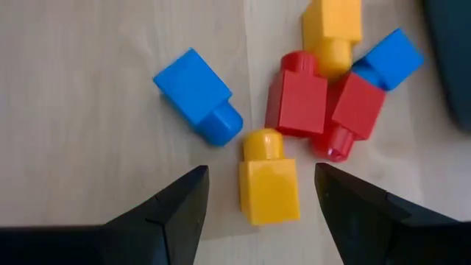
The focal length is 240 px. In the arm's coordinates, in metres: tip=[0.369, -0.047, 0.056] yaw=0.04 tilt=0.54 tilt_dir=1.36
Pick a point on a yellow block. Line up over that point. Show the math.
Yellow block: pixel (268, 180)
Going straight down, the gripper lands at: (246, 174)
Error right in the image ≈ 0.014 m
Error up in the image ≈ -0.004 m
Image right, in the arm's axes = (cos(yaw), sin(yaw)) = (cos(0.04), sin(0.04)) = (0.999, 0.040)
Image up, in the arm's axes = (-sin(yaw), cos(yaw)) = (-0.040, 0.999)
Move = error right × image right + error up × image up = 0.014 × (0.999, 0.040) + (-0.004) × (-0.040, 0.999) = (0.014, -0.003) m
New position = tip + move = (0.369, -0.047) + (0.014, -0.003) = (0.383, -0.050) m
Distance to move = √(0.014² + (-0.003)²) = 0.014 m
Lined up already (within 0.02 m)? 0.014 < 0.02, so yes
